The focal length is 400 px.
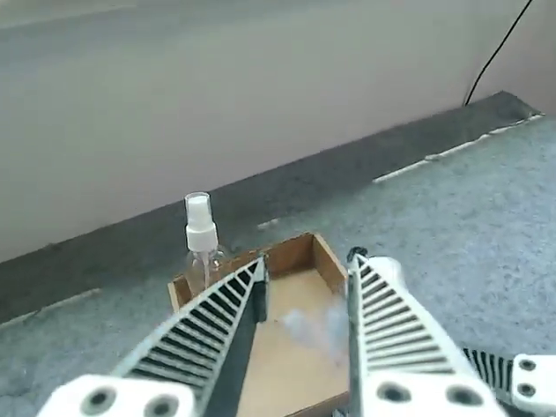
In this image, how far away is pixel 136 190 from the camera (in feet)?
1.59

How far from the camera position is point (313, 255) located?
0.42m

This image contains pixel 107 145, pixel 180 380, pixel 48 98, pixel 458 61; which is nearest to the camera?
pixel 180 380

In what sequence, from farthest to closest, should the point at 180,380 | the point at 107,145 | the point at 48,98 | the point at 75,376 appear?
1. the point at 107,145
2. the point at 48,98
3. the point at 75,376
4. the point at 180,380

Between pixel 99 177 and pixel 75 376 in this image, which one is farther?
pixel 99 177

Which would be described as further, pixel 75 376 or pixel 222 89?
pixel 222 89

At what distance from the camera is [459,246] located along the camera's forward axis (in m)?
0.44

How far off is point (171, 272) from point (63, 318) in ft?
0.36

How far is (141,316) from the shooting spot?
0.39 meters

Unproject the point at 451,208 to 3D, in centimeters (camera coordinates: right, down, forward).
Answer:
(21.0, 0.0, 48.4)

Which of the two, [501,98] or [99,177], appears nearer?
[99,177]

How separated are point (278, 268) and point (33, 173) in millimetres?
275

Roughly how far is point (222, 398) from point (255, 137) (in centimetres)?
45.2

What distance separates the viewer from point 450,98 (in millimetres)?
654

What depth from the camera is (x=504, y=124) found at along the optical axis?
0.62m

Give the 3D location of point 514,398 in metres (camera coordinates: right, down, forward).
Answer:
(0.082, 0.066, 0.138)

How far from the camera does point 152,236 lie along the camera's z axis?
1.555 feet

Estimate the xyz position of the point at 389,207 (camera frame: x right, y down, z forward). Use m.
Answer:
(0.137, -0.001, 0.489)

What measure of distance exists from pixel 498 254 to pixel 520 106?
36.0 cm

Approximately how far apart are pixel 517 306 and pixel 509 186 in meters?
0.19

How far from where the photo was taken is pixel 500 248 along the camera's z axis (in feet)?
1.42

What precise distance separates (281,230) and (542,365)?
1.126ft

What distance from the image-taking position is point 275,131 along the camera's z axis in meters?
0.53
